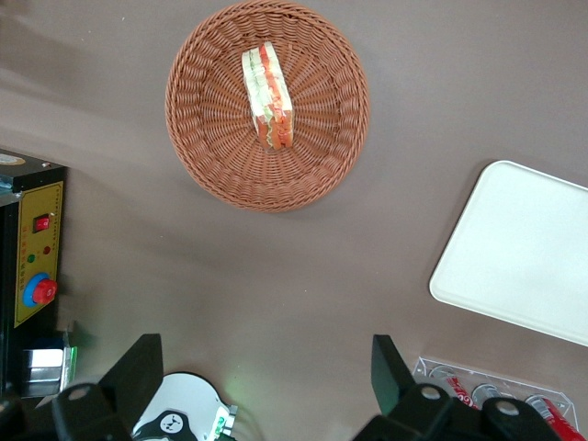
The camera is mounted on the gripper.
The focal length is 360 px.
Give the along-axis distance from the fingertip plane to the sandwich. [cm] Answer in a sentence.
Answer: In the pointing direction, the distance still to close between the jaws and the sandwich is 32.0 centimetres.
Based on this wrist cam shot, is the reddish-brown wicker basket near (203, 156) left of where the TCP is now?
Answer: Yes.
Lateral offset direction of the sandwich relative to the TCP: left or right? Tell me briefly.
Answer: Measured against the claw, the sandwich lies left.
How far does the reddish-brown wicker basket lie from the point of view of this shot? [cm] Tell me briefly.
Answer: The reddish-brown wicker basket sits 55.6 centimetres from the camera.
How much higher or lower than the tool line is the sandwich, as seen by the wrist camera? [cm] Answer in a sentence.
Answer: Viewed through the wrist-mounted camera, the sandwich is displaced vertically from the gripper's boresight by 16.5 centimetres up.
Wrist camera view: which way, up or down, to aim the gripper at the reddish-brown wicker basket? Answer in a sentence.
Answer: Seen from the hand camera, aiming at the reddish-brown wicker basket calls for a shift up.
